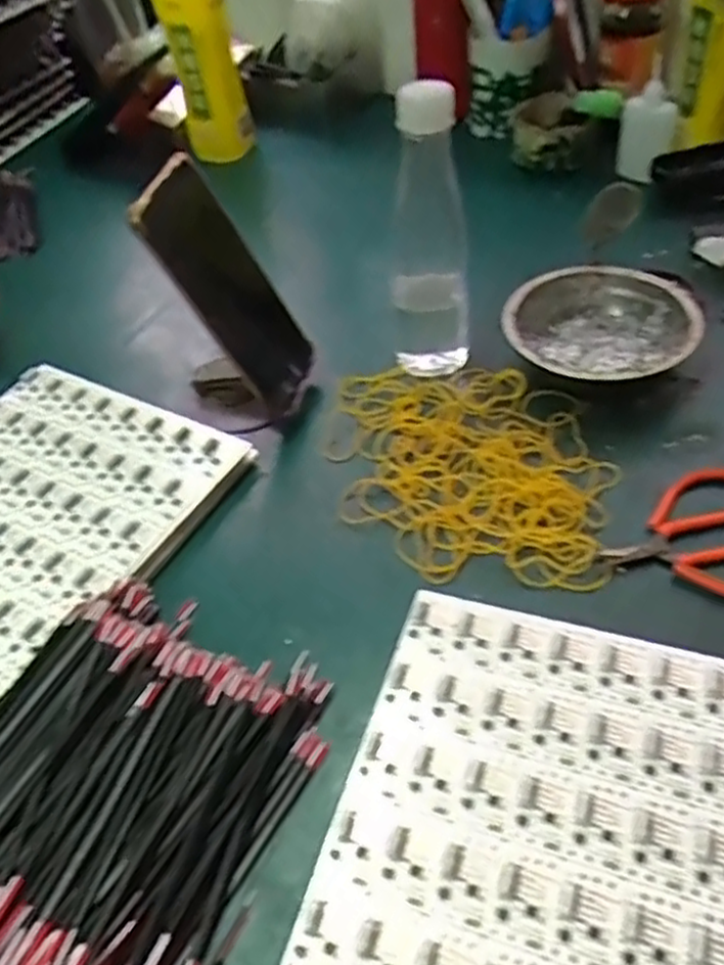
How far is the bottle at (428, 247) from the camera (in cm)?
51.5
